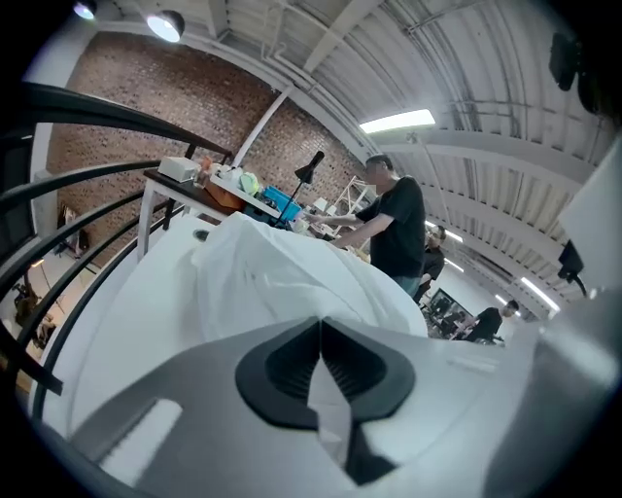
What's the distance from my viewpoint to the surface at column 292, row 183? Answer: 273.9 centimeters
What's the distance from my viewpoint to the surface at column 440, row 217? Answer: 375.3 centimeters
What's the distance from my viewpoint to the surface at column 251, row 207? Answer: 68.8 centimeters
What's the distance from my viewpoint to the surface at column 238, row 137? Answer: 203.1 centimeters
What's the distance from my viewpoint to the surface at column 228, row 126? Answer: 187.9 centimeters
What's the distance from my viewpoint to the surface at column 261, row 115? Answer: 197.3 centimeters
